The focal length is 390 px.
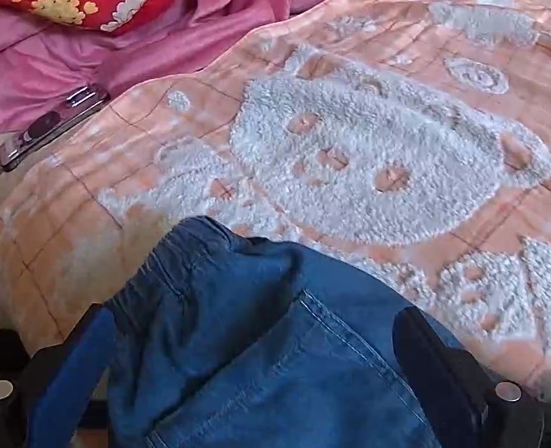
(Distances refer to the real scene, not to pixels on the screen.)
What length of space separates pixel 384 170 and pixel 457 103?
91 millimetres

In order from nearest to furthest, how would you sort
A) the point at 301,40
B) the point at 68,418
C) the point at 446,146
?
the point at 68,418 → the point at 446,146 → the point at 301,40

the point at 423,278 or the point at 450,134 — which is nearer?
the point at 423,278

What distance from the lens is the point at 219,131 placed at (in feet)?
1.062

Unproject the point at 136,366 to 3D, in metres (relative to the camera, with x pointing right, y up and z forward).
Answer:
(-0.061, -0.065, 0.156)

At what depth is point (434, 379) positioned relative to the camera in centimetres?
8.7

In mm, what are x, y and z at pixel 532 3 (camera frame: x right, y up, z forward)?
(410, 335, 425)

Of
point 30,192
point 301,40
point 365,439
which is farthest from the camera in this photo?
point 301,40

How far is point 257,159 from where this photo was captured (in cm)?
29.7

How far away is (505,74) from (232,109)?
282mm

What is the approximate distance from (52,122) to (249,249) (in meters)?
0.362

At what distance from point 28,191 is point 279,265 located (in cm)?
26.9

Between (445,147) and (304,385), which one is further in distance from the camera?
(445,147)

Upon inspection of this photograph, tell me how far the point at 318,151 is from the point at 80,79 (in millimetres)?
352

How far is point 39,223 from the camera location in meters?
0.276

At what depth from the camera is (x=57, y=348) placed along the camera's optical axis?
8.5 cm

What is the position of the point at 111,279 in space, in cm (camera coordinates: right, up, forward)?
(-10.9, -3.8, 24.0)

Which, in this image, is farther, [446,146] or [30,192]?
[30,192]

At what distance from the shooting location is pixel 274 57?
0.365 metres

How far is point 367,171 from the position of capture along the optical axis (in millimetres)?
266

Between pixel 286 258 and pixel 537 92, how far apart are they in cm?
31.4

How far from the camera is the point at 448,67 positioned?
343 millimetres

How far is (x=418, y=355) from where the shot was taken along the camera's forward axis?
0.318 feet
